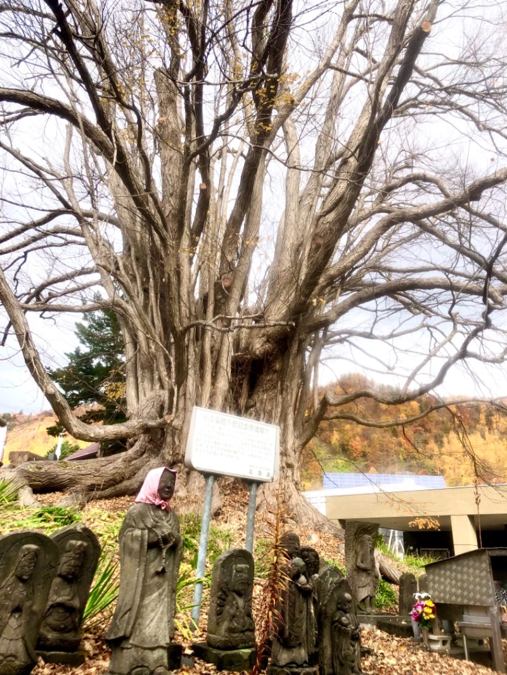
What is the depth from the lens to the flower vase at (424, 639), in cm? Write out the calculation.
Opposite edges: (424, 627), (428, 648)
Actual span across the line of sight ≈ 26.6 cm
Span in the image = √((428 − 424)² + (648 − 627)²) = 21 px
Focal length ≈ 470 px
Depth = focal length × actual span ÷ span in the image = 470 × 26.6 ÷ 21 = 595.3 cm
